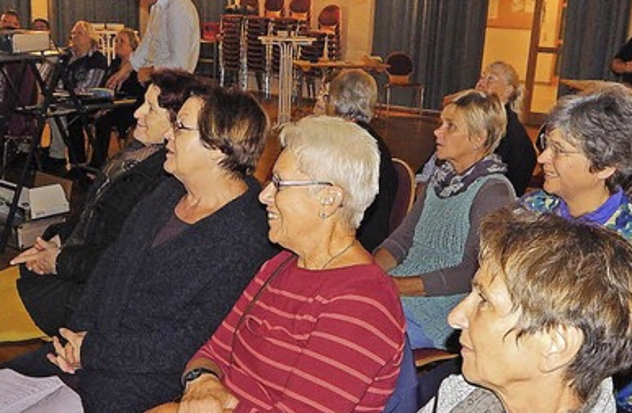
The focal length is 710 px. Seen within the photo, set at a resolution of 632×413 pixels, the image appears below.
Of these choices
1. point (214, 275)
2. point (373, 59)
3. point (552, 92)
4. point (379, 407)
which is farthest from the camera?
point (552, 92)

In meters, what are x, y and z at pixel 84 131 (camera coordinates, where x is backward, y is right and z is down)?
(-6.60, -2.16, -0.70)

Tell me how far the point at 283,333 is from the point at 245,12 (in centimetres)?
1034

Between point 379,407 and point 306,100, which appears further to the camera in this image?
point 306,100

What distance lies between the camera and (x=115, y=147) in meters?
7.75

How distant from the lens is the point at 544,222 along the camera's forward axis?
3.75 ft

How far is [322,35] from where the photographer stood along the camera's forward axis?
34.7 feet

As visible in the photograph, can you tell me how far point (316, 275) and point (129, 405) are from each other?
64 cm

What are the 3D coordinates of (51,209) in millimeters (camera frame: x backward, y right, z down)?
(-4517, -1678, 18)

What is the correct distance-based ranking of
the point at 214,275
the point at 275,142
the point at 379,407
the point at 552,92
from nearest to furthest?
the point at 379,407, the point at 214,275, the point at 275,142, the point at 552,92

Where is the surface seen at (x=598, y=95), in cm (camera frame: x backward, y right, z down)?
(-209, 83, -33)

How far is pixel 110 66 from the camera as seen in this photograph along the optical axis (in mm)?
6783

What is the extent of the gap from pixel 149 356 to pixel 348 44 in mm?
9808

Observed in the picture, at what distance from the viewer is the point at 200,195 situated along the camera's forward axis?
2.02 meters

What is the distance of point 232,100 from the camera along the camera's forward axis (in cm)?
208

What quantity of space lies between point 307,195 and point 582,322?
2.28ft

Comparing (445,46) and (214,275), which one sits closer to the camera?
(214,275)

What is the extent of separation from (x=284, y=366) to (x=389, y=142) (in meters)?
6.98

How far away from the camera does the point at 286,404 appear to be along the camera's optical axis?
1.42 meters

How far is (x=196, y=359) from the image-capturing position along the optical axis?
1717 millimetres

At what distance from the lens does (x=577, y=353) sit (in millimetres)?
1075

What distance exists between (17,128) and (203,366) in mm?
4265

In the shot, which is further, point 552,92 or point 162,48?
point 552,92
